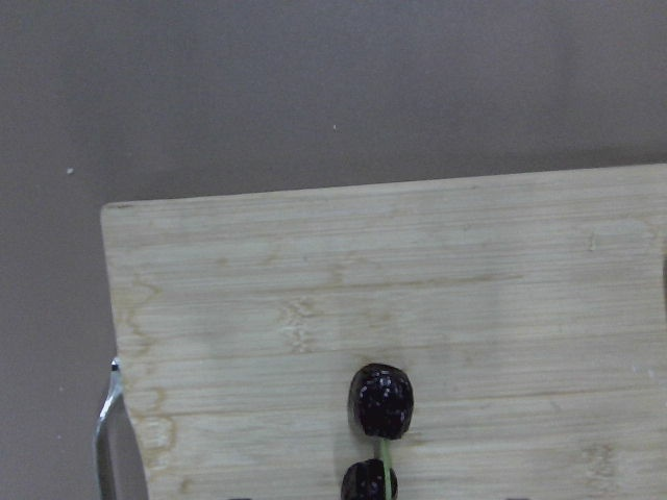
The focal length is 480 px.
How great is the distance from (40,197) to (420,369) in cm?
17.6

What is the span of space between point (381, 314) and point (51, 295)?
0.469 ft

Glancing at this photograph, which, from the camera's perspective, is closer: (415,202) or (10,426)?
(415,202)

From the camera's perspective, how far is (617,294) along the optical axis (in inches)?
7.64

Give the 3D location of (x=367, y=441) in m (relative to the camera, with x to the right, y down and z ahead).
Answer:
(0.014, 0.080, 0.201)

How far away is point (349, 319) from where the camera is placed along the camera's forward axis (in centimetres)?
19.5

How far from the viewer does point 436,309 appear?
195 mm

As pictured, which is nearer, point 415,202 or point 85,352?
point 415,202

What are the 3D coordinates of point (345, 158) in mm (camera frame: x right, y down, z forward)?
(4, -37, 200)

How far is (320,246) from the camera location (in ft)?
0.629

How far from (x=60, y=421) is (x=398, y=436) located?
15.0cm

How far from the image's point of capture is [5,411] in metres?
0.215

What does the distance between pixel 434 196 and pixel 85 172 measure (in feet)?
0.475

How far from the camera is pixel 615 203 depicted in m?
0.189

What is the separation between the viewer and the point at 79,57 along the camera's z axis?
0.198m

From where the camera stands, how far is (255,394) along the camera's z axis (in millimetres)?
199

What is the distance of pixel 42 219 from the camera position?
0.206m

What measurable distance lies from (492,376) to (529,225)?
6.4 cm

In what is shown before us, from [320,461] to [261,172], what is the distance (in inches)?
4.88

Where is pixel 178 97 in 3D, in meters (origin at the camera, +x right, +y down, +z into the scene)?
(-0.064, -0.062, 0.199)
